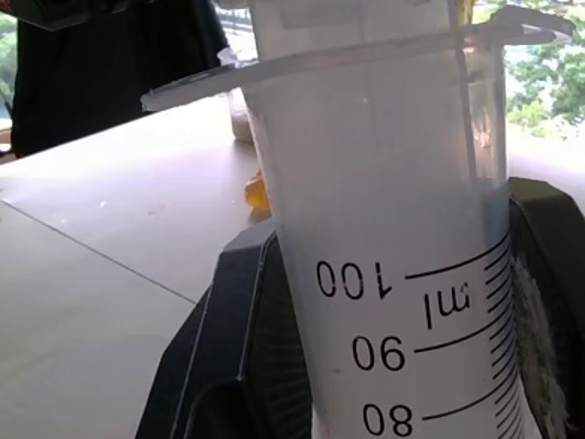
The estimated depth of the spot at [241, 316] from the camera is 0.073m.
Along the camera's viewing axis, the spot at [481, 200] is 0.077m out.
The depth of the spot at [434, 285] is 0.078m.
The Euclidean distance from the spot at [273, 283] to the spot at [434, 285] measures 0.023m.
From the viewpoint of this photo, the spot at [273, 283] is 0.084m away.
